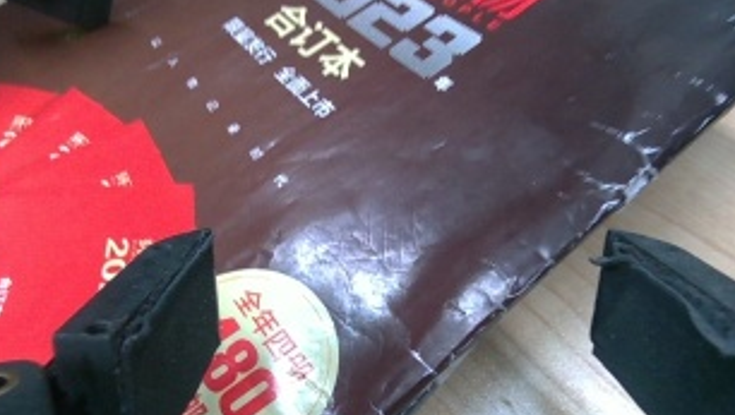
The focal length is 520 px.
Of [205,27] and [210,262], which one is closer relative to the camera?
[210,262]

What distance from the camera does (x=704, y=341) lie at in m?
0.068

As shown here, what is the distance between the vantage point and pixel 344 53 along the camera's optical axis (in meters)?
0.156

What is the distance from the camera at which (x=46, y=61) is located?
0.173 metres

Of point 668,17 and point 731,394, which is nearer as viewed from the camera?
point 731,394

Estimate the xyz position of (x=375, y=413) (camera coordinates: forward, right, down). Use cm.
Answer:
(10.0, 0.2, 4.0)

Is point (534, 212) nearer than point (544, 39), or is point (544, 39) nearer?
point (534, 212)

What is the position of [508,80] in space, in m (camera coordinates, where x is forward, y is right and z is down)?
(0.139, 0.037, -0.033)

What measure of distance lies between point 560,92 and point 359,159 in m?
0.054

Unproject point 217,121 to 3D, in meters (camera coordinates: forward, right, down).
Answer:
(0.149, -0.043, -0.025)

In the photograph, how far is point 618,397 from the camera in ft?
0.418

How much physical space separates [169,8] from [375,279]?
128 mm

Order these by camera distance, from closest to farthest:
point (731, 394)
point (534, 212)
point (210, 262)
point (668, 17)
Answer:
point (731, 394) → point (210, 262) → point (534, 212) → point (668, 17)

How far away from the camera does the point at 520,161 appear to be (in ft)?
0.406

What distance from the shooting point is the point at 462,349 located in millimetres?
105

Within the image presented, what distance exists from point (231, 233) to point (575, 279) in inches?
3.72

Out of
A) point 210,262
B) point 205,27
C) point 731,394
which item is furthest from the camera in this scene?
point 205,27

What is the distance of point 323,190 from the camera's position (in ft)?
0.426

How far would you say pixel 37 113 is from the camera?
0.160 metres

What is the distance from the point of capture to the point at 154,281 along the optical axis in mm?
75

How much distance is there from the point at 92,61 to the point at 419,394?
5.84 inches

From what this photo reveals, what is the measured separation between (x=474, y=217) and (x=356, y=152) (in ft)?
0.117

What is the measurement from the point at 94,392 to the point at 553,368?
110 millimetres
